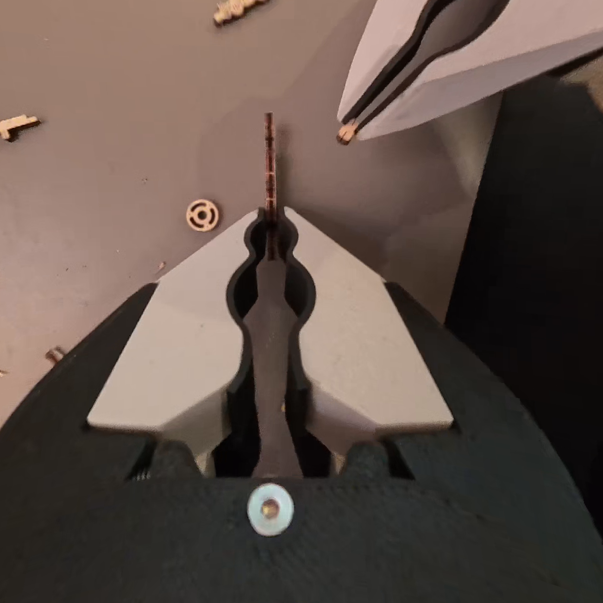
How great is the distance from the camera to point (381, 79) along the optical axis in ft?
0.32

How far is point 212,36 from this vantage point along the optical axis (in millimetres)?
139

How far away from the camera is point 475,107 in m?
0.17

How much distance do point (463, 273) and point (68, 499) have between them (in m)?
0.17

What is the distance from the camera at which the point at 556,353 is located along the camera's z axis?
189 millimetres

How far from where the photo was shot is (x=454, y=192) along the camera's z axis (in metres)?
0.17

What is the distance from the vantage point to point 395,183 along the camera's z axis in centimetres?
16.3

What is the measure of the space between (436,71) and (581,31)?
0.100ft

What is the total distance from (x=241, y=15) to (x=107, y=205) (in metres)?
0.10

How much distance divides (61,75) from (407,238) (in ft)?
0.52

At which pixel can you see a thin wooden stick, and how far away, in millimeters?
(269, 162), 140 millimeters

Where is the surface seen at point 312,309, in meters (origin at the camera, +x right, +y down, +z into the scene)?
(0.002, 0.001, 0.089)

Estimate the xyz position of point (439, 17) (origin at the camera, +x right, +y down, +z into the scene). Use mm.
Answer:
(62, -129, 157)

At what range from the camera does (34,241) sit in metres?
0.14

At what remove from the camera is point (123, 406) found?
6.7cm
